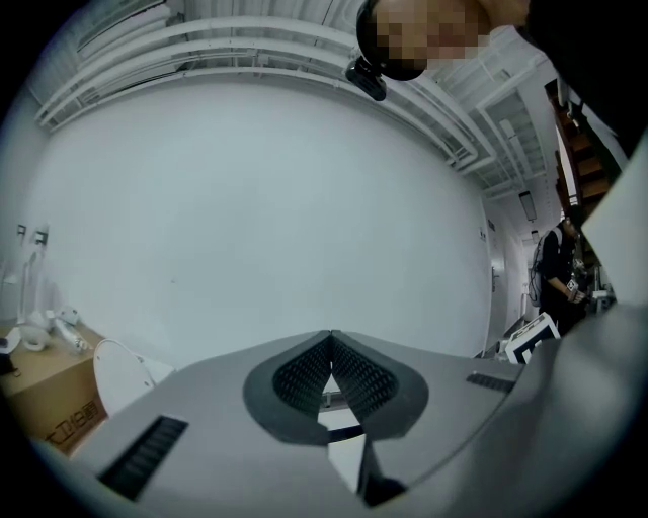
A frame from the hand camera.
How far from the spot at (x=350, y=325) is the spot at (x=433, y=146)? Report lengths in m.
2.054 meters

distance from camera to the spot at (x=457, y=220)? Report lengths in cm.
117.4 centimeters

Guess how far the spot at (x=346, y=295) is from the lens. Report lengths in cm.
72.2 centimeters

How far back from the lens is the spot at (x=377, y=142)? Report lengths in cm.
96.8 centimeters

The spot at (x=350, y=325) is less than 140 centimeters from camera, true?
Yep

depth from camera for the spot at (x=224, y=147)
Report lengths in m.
0.623 meters

